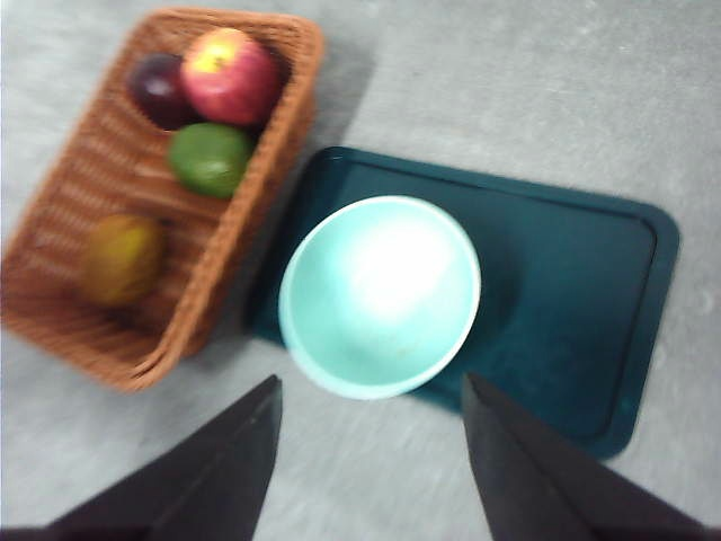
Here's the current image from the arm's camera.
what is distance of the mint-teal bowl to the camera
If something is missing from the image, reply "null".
35 cm

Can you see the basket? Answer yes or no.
Yes

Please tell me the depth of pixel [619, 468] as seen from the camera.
29 cm

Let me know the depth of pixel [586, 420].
29 cm

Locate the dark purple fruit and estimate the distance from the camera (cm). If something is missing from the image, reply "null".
[159, 91], 39 cm

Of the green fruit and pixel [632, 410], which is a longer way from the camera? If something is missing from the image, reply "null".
The green fruit

